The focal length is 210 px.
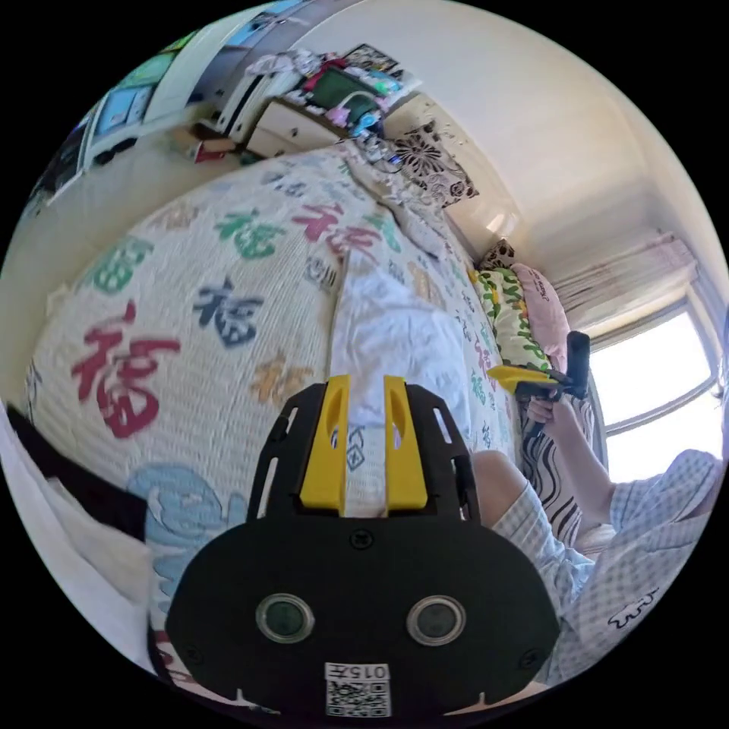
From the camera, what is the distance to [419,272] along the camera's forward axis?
0.580 meters

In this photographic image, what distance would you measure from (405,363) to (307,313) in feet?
0.618

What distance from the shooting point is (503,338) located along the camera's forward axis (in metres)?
1.055

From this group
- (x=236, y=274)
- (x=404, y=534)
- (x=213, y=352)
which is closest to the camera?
(x=404, y=534)

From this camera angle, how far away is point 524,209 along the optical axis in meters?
1.157

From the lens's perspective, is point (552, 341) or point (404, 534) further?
point (552, 341)

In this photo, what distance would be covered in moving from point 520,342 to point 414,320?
0.956 m

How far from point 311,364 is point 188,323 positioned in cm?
14.4

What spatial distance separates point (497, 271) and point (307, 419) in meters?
1.715

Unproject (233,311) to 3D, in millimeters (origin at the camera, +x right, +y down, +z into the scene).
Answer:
(-147, -65, 202)

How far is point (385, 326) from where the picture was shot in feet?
1.203

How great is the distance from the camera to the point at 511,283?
118.9 centimetres

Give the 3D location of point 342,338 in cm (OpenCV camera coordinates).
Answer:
(-3.5, -4.5, 28.9)

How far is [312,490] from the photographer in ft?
0.206

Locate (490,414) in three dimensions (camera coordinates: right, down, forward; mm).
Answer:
(391, 136, 606)

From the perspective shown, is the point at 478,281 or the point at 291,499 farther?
the point at 478,281

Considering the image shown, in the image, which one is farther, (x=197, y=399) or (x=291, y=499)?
(x=197, y=399)

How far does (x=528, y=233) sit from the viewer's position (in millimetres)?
1318

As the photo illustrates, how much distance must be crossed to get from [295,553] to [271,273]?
0.292 metres

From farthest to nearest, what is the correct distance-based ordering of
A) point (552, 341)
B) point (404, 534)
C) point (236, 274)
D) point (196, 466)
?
point (552, 341) > point (236, 274) > point (196, 466) > point (404, 534)

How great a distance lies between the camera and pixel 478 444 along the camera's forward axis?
1.644 feet

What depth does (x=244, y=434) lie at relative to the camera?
17.5cm

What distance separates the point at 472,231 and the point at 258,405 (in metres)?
1.947
